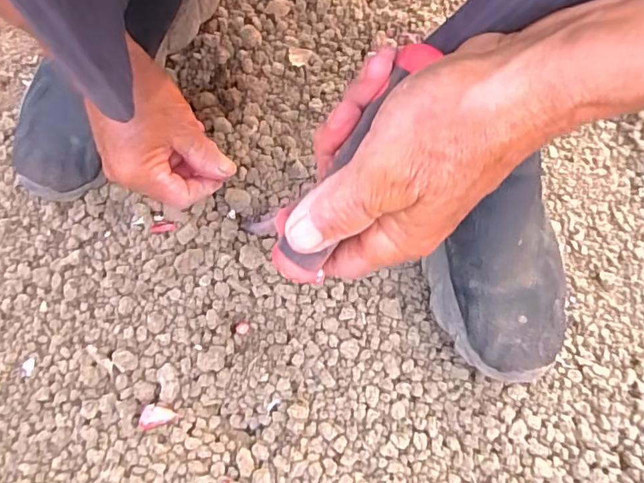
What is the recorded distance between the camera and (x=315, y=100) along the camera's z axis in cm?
49.4

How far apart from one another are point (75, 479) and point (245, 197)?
25.9cm

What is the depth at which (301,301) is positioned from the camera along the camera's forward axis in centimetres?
43.9

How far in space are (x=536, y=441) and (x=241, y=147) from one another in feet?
1.111

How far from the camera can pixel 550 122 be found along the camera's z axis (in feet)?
0.623

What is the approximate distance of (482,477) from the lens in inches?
16.24

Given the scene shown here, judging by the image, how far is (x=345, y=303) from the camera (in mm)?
443

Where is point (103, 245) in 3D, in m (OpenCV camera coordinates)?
(-0.186, 0.003, 0.434)

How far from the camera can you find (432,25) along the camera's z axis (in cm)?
51.3

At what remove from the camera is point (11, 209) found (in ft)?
1.425

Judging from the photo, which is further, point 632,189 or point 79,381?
point 632,189

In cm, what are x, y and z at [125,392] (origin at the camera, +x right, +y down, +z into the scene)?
(-15.4, 11.9, 40.4)

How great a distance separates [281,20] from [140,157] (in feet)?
0.784

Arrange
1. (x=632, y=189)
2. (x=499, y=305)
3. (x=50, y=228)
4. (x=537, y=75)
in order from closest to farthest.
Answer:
(x=537, y=75), (x=499, y=305), (x=50, y=228), (x=632, y=189)

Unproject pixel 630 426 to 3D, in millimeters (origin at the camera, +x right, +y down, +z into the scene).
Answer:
(238, 143, 426)

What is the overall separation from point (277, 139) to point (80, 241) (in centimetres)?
19.5

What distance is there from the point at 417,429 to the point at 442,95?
30.3 cm

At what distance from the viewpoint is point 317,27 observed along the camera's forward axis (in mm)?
513

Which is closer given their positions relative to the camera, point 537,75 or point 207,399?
point 537,75

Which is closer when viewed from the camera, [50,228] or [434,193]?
[434,193]

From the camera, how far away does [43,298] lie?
0.419 metres

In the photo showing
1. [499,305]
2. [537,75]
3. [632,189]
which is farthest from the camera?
[632,189]

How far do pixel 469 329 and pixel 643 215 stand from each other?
21.2 cm
